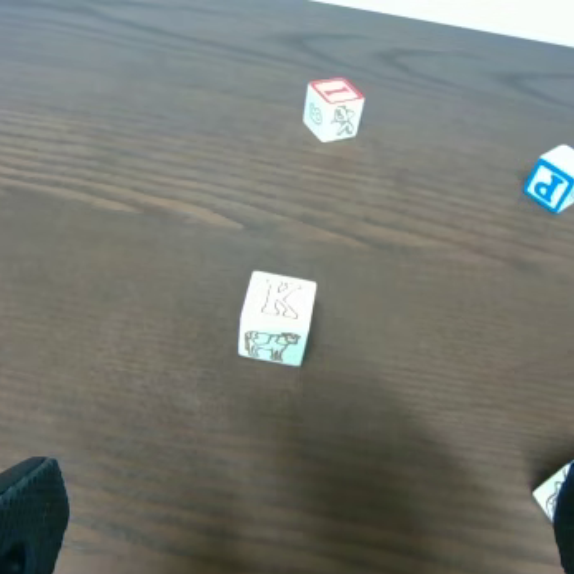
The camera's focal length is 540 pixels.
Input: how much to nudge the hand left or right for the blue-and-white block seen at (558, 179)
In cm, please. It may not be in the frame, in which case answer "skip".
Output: 16.3 cm right.
